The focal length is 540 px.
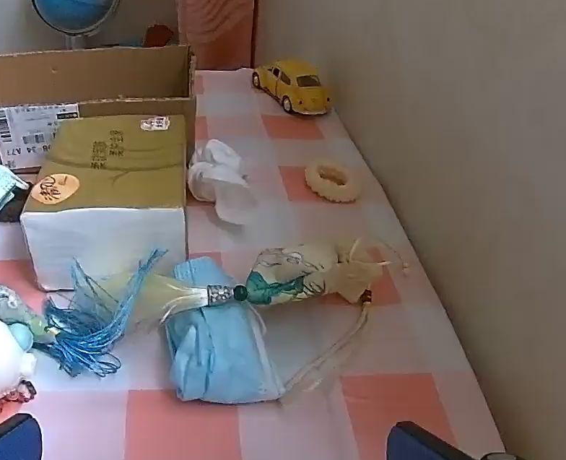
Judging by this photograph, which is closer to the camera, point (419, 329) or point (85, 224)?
point (85, 224)

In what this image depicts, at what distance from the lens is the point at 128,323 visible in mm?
269

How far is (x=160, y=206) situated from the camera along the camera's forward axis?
29.3 centimetres

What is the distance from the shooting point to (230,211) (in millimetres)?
374

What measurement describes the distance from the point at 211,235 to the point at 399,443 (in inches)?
10.64

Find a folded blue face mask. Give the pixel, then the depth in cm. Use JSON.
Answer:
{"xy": [224, 349], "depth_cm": 25.2}

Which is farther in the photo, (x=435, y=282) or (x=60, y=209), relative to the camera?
(x=435, y=282)

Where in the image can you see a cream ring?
[336, 183]

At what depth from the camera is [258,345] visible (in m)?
0.267

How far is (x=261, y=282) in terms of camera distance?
278mm

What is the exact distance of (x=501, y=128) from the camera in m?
0.290

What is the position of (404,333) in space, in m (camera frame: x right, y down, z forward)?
(0.073, 0.060, 0.312)

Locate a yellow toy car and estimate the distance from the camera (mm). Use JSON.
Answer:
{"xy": [293, 85], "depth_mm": 549}

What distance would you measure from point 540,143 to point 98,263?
25.6cm

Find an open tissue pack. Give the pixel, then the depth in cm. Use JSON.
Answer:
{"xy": [112, 197], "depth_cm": 29.5}

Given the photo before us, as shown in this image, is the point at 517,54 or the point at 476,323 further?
the point at 476,323

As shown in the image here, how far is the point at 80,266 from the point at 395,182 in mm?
259

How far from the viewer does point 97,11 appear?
3.713ft

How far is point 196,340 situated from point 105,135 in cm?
18.0

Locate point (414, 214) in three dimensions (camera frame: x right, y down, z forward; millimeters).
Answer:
(100, -13, 403)

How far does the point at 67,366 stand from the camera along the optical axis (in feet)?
0.855
